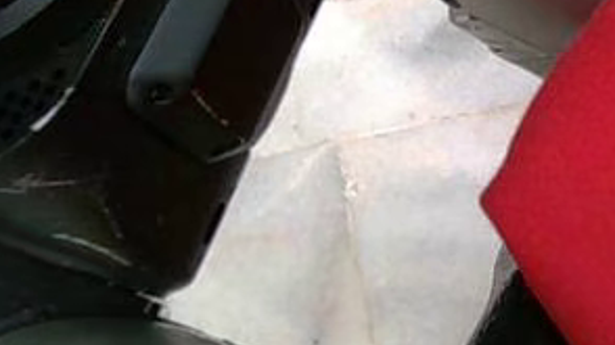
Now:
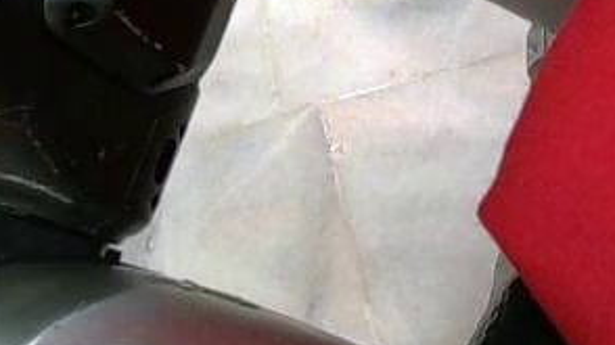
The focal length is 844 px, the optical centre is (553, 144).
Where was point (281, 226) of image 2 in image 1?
[291, 260]
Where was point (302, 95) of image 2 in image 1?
[322, 130]
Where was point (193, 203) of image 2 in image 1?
hidden
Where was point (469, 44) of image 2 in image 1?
[489, 92]
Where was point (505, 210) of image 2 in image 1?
on the gripper
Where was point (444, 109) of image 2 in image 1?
[460, 154]
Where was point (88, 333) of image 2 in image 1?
out of view
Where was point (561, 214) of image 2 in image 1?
on the gripper
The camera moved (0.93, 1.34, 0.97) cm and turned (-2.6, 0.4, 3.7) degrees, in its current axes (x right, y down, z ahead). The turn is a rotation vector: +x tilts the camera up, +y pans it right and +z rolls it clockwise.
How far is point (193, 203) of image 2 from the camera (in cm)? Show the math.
Same point in image 1: hidden, so can't triangulate
Estimated depth ≈ 91.2 cm
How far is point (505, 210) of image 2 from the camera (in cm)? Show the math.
Same point in image 1: it moves with the camera, so can't triangulate
Estimated depth ≈ 7.0 cm
